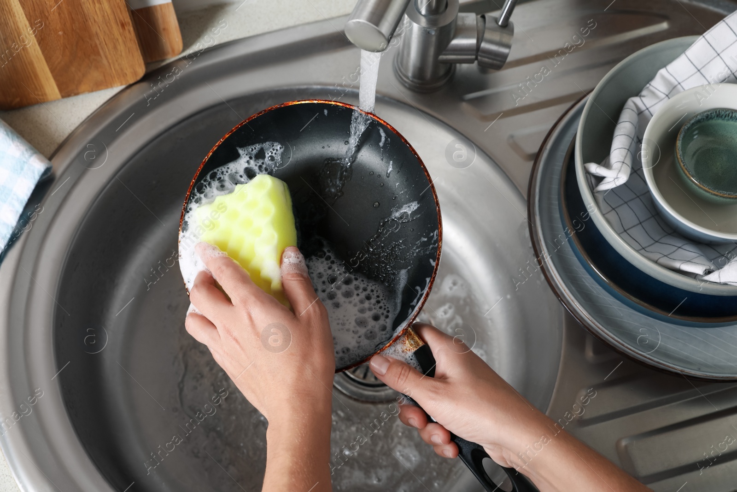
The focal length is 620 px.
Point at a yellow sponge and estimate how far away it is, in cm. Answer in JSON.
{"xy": [254, 228], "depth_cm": 52.4}
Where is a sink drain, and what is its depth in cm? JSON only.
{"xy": [363, 385], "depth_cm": 65.6}
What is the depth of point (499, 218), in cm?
65.0
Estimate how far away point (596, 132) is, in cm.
56.7
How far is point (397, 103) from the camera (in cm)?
65.1
